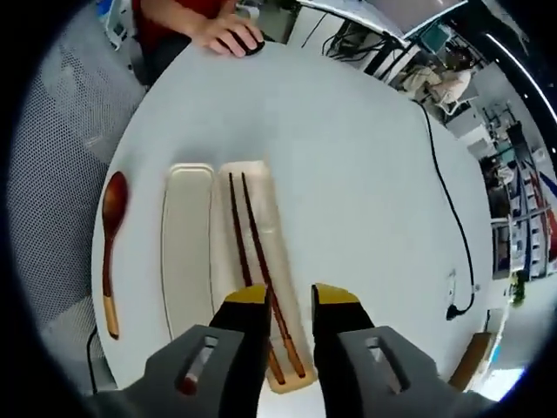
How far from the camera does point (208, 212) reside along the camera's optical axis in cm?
16.5

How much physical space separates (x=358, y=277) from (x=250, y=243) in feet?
0.416

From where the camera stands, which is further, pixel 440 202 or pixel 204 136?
pixel 440 202

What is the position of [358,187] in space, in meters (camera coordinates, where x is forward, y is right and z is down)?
(0.221, 0.088, -0.020)

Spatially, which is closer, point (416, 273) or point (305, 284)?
point (305, 284)

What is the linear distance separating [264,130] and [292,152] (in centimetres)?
4.5

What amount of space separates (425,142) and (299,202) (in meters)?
0.354

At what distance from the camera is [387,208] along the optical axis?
227 millimetres

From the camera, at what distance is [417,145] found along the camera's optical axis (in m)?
0.300

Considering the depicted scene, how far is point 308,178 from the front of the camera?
0.204 m

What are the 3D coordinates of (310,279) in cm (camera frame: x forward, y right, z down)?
(17.5, 2.2, 7.6)

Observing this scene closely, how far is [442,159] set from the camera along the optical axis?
33.3 centimetres

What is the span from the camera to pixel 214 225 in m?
0.164

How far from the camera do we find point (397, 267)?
208 millimetres

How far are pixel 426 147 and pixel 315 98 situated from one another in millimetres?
276

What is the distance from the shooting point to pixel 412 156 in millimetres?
281

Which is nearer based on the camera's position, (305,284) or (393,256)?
(305,284)
